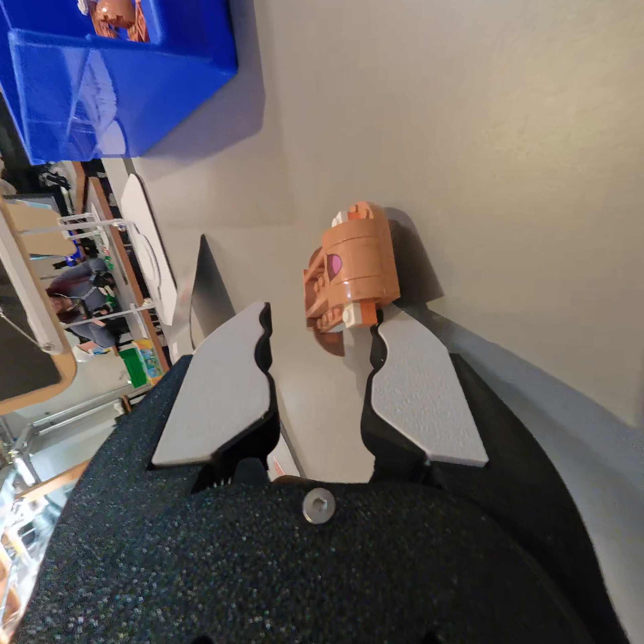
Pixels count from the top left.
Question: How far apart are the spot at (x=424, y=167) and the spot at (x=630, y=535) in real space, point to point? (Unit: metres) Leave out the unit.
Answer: 0.156

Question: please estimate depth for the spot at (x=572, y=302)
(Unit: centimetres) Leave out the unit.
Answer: 8.9

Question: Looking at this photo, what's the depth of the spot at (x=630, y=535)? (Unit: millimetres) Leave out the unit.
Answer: 97

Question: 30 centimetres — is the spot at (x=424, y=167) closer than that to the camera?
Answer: yes

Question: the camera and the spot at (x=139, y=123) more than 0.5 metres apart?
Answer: no

